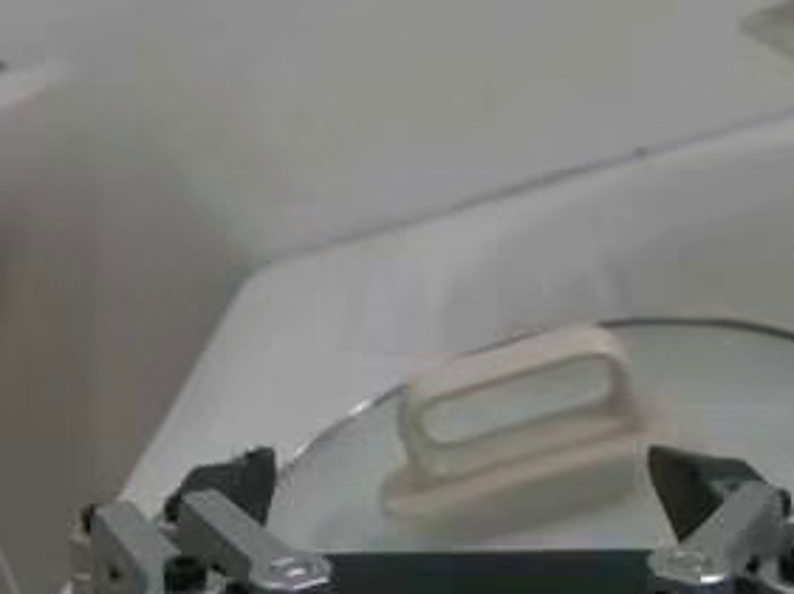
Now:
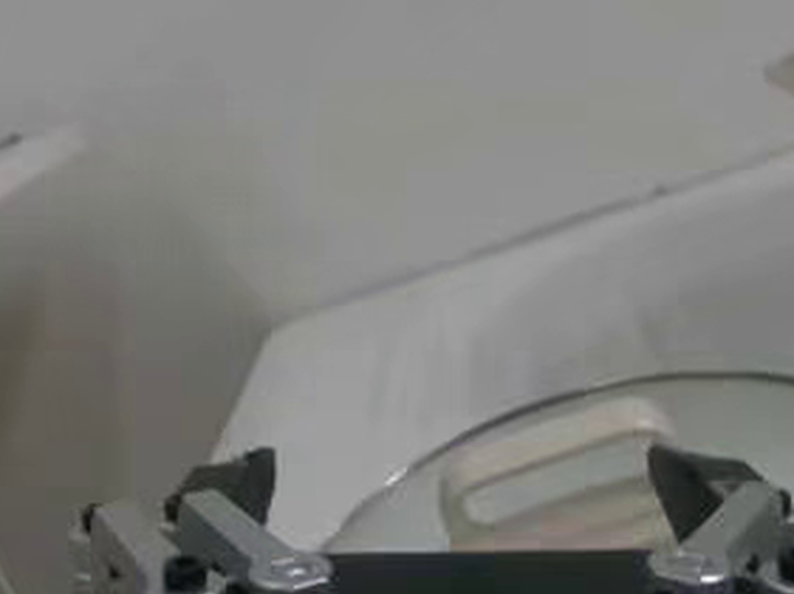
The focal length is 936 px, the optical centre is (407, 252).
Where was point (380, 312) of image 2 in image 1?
[357, 258]
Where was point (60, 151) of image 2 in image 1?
[45, 80]
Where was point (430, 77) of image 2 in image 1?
[419, 27]
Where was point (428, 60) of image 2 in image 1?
[417, 10]
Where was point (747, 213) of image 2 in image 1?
[724, 175]
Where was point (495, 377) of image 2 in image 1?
[465, 320]
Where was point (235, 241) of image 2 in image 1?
[218, 183]
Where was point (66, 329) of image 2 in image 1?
[46, 263]
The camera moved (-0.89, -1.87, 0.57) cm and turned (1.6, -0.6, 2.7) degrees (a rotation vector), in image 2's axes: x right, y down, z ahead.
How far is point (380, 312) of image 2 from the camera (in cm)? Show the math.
Same point in image 1: (357, 258)
Lens distortion: small
Without the rotation = (357, 258) rotated by (-1.6, 0.6, -2.7) degrees = (368, 286)
Disparity in y = 286 - 312 = -26 px
Pixels from centre = 286 - 252 = 34 px
Depth = (focal length * move down - pixels from centre * move ahead) / disparity = (936 * (-1.87) - 34 * 0.57) / (-26) = (-1750.32 - 19.38) / (-26) = -1769.7 / (-26) = 68.1 cm
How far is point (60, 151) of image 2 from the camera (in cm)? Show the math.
Same point in image 1: (45, 80)
Lens distortion: small
Without the rotation = (45, 80) rotated by (-1.6, 0.6, -2.7) degrees = (51, 124)
Disparity in y = 124 - 151 = -27 px
Pixels from centre = 124 - 252 = -128 px
Depth = (focal length * move down - pixels from centre * move ahead) / disparity = (936 * (-1.87) - (-128) * 0.57) / (-27) = (-1750.32 - (-72.96)) / (-27) = -1677.36 / (-27) = 62.1 cm
